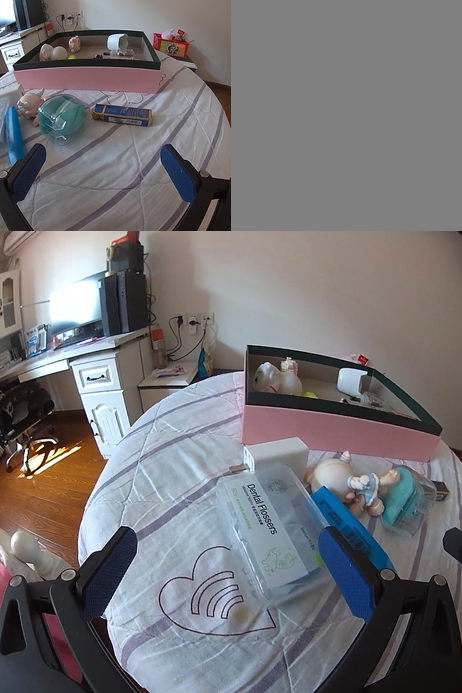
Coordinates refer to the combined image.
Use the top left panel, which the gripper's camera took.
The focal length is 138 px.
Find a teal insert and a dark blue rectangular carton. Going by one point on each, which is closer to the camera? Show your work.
Teal insert: at (60, 118), depth ≈ 14.4 cm
Dark blue rectangular carton: at (123, 115), depth ≈ 17.9 cm
Depths: 14.4 < 17.9
Answer: teal insert
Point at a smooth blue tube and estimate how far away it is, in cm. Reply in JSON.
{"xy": [14, 132], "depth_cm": 15.1}
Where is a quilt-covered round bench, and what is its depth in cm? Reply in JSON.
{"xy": [127, 165], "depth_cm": 13.9}
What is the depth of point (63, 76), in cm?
23.2
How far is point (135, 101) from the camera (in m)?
0.216
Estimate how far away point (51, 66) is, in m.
0.222
